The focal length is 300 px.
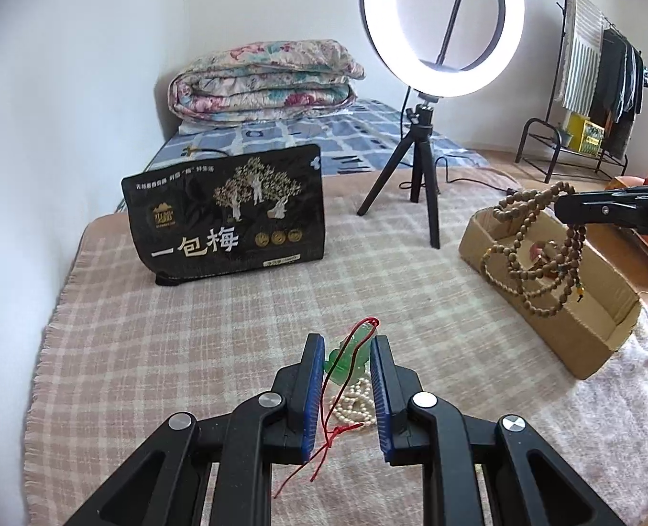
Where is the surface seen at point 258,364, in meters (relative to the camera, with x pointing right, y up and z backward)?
(-0.065, -0.097, -0.268)

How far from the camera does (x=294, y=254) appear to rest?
1.195ft

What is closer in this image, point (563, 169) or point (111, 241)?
point (111, 241)

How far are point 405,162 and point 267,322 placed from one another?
56.6 cm

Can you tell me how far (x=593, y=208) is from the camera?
0.380 ft

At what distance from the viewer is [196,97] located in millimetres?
868

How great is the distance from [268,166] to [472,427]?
0.300m

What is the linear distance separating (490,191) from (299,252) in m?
0.460

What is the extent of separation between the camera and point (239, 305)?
12.69 inches

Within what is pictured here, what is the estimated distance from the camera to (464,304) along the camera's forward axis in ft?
1.053

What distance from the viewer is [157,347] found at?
27.4 cm

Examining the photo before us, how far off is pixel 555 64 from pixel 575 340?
8.347 ft

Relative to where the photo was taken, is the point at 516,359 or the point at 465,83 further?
the point at 465,83

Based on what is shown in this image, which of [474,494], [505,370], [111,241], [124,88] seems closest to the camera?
[474,494]

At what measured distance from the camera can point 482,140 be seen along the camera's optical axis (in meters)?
1.802

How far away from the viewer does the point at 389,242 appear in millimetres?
413

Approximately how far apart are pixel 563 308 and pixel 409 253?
0.219 meters

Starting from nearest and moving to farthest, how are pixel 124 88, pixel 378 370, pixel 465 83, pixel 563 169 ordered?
pixel 378 370, pixel 465 83, pixel 124 88, pixel 563 169

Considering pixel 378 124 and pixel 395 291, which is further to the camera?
pixel 378 124

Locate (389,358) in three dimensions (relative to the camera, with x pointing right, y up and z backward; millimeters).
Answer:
(23, -34, -99)

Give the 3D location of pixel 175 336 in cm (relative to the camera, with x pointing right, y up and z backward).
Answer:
(-16.3, -7.9, -28.7)

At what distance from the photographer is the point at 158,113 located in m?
0.847

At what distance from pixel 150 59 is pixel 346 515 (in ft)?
3.945
